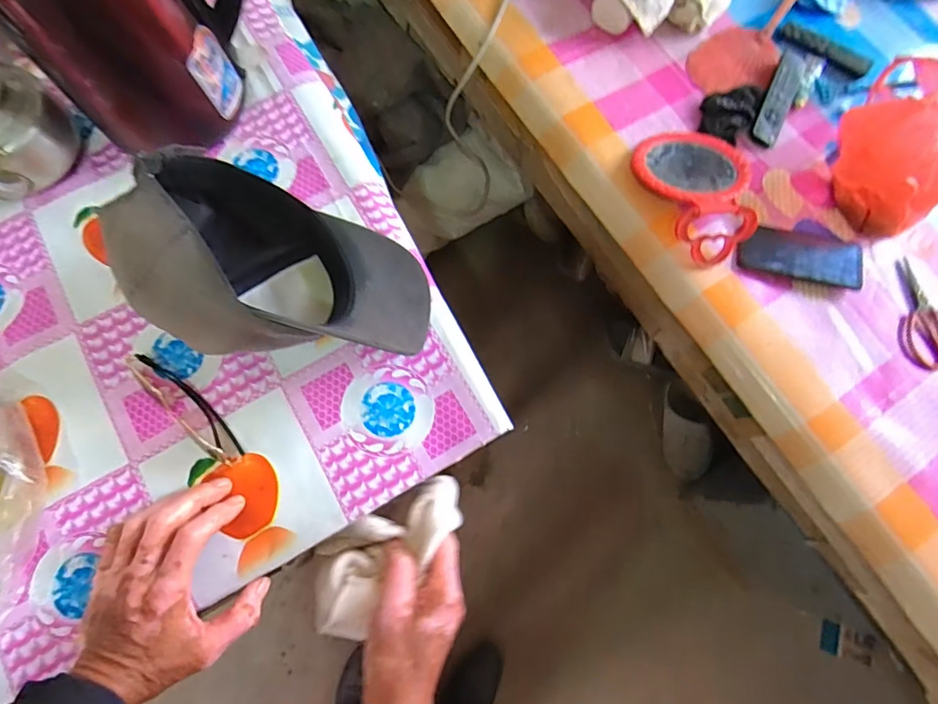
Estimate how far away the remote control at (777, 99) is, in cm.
74.8
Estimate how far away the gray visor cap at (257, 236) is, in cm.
42.2
